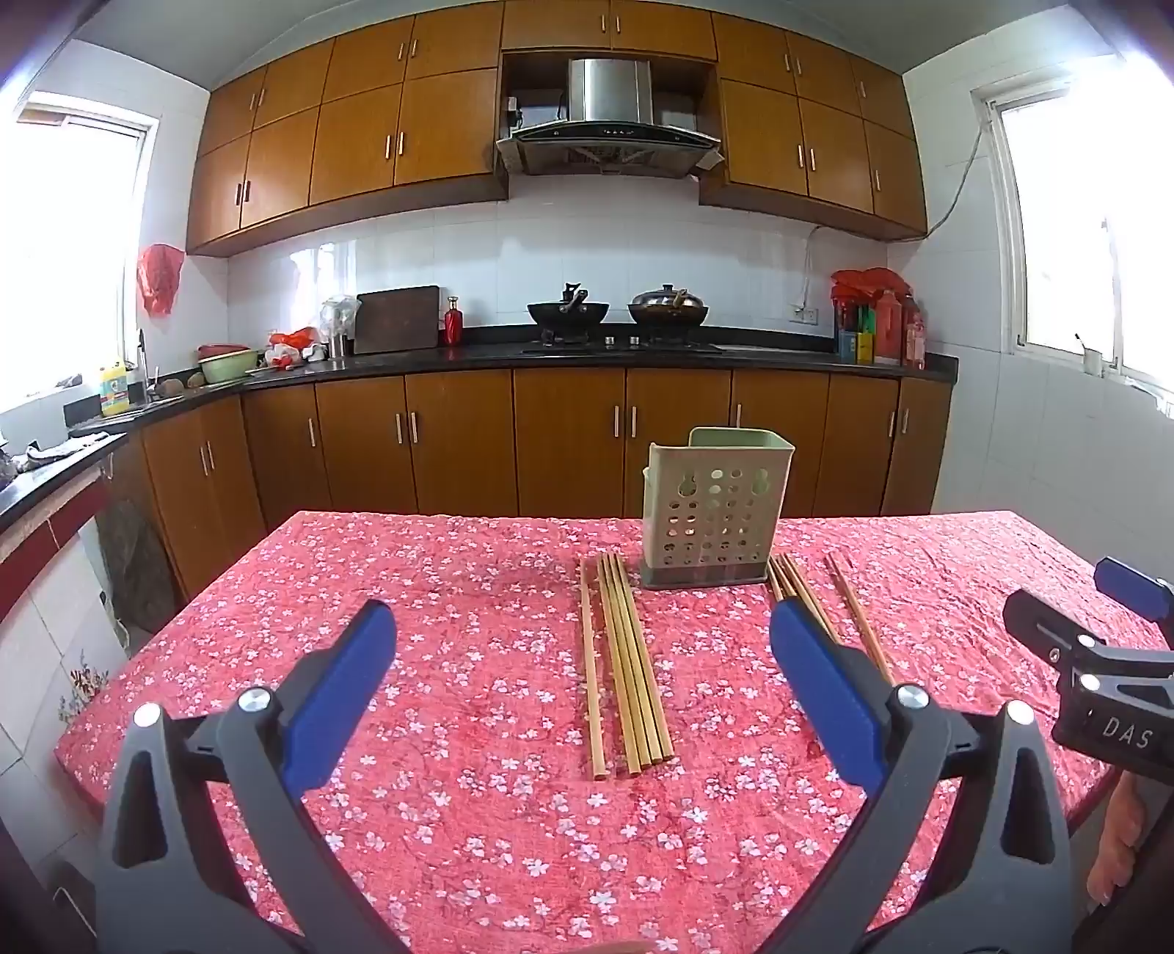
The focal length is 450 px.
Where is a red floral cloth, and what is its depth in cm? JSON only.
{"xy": [462, 806], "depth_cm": 19.6}
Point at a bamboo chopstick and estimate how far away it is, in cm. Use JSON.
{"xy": [585, 594], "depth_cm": 40.2}
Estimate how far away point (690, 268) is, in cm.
187.1
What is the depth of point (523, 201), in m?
1.741
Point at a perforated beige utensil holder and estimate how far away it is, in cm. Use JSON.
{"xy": [715, 492], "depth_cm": 38.5}
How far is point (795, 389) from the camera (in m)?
1.507
